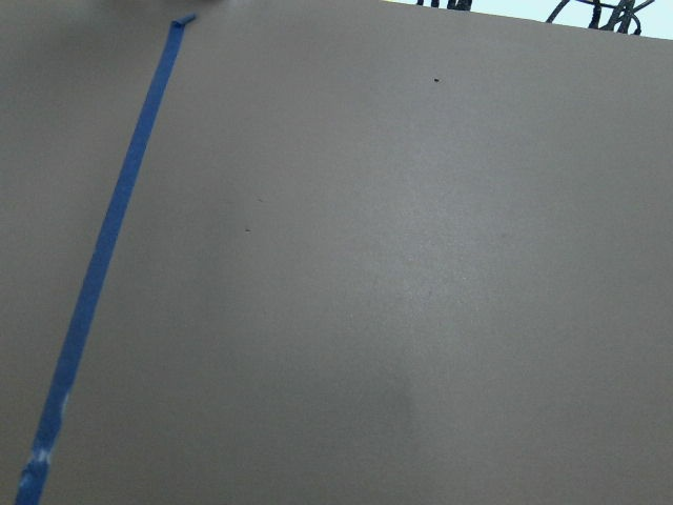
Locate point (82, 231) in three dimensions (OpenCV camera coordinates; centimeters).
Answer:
(-14.1, -1.0, 26.8)

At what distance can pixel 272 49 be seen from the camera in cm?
34.6

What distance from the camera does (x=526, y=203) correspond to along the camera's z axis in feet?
1.008

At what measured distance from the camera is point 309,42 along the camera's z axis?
13.91 inches

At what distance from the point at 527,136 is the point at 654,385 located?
17.2 centimetres

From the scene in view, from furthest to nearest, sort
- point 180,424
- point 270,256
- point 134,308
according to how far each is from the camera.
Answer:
1. point 270,256
2. point 134,308
3. point 180,424

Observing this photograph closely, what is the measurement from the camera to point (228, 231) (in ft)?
0.909

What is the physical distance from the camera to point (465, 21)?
0.380 meters

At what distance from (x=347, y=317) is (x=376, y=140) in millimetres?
124

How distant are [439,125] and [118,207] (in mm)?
209

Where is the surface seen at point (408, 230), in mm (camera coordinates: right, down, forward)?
(42, -12, 289)

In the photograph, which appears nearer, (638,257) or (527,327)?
(527,327)

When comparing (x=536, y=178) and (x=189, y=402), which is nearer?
(x=189, y=402)

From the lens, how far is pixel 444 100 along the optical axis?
1.117 feet

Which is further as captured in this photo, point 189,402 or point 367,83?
point 367,83

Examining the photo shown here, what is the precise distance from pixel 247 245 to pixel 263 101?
0.108 meters

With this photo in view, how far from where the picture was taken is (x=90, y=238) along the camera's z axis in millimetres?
267

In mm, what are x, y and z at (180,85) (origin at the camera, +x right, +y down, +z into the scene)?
(-105, -110, 323)

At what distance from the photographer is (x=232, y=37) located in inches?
13.69

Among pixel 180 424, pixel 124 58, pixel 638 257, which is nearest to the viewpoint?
pixel 180 424

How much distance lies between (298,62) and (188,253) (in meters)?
0.162

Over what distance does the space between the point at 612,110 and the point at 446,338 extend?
22.4 cm

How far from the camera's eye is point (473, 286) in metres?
0.277
